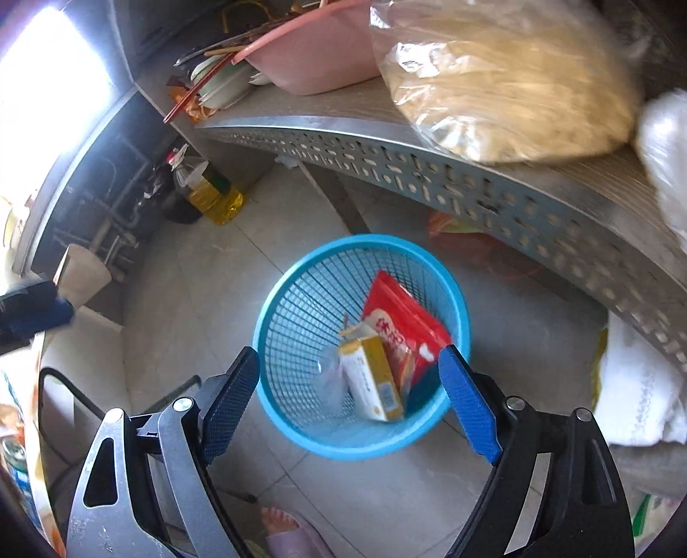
So how far away from us is the surface at (578, 310) in this picture? Roughly is fine.
About 33 cm.
Seen from the camera, which is farther off, the surface at (480, 148) or the surface at (306, 444)?
The surface at (306, 444).
Give me the depth of the surface at (469, 168). Roughly is fine.
About 12 cm.
Of the surface at (534, 225) and the surface at (229, 482), which sits deeper in the scene?
The surface at (229, 482).
What distance is the surface at (316, 95) from the camera at? Roughly is fine.
About 24 cm.
